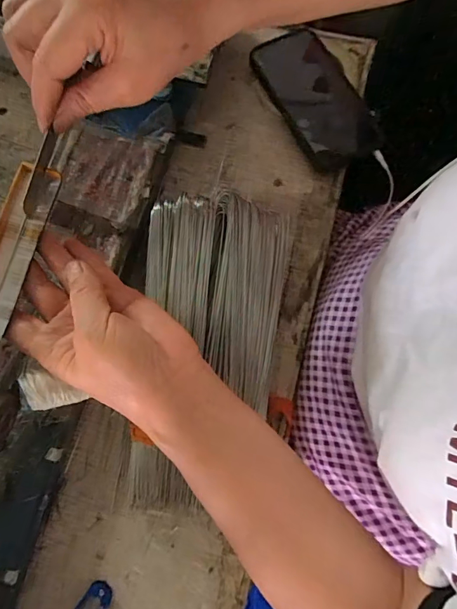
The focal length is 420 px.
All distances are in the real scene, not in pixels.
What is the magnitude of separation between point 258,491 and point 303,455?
5.92 inches

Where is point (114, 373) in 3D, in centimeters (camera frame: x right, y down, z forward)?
(-6.5, 3.8, 22.4)

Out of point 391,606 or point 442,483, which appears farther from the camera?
point 391,606

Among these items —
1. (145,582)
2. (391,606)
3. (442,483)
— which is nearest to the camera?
(442,483)

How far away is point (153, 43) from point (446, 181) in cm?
18.9

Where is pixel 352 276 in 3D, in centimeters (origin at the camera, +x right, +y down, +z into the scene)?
(10.7, -2.5, 39.7)

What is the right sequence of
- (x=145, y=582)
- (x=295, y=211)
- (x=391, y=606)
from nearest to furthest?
(x=391, y=606) < (x=145, y=582) < (x=295, y=211)

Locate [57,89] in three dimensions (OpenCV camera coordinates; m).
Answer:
(-0.103, -0.128, 0.235)

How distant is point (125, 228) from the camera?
377mm

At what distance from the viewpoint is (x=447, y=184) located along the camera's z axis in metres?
0.26

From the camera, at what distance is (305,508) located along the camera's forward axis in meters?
0.26

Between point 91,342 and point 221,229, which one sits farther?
point 221,229

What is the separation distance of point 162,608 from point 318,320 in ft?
0.93

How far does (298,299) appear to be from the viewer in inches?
16.79

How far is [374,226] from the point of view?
0.45m

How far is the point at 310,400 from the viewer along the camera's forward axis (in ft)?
1.26

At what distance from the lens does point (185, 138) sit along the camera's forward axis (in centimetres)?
46.1

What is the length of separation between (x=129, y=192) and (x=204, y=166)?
10.6 cm

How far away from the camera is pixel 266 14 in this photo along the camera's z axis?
27.6 centimetres

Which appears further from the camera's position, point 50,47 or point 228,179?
point 228,179

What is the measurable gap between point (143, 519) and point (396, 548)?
211 mm

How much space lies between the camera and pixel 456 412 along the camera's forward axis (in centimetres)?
21.4

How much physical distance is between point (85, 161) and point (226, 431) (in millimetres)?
297
